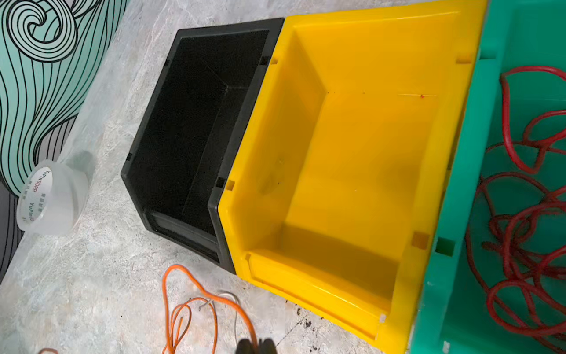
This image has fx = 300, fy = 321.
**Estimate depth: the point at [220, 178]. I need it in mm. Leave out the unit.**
201

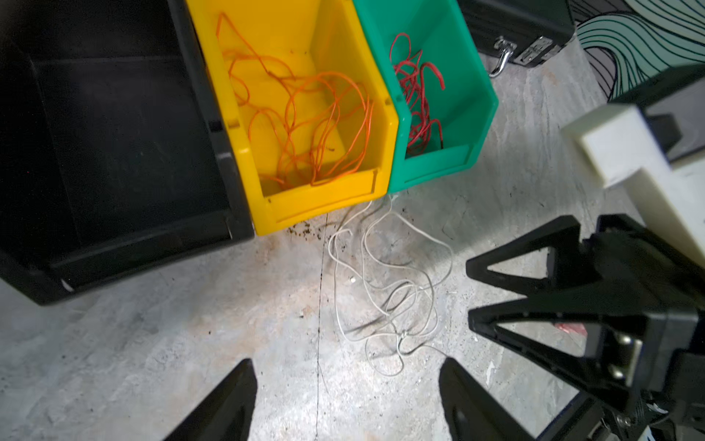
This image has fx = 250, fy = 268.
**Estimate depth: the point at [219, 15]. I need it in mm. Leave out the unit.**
194

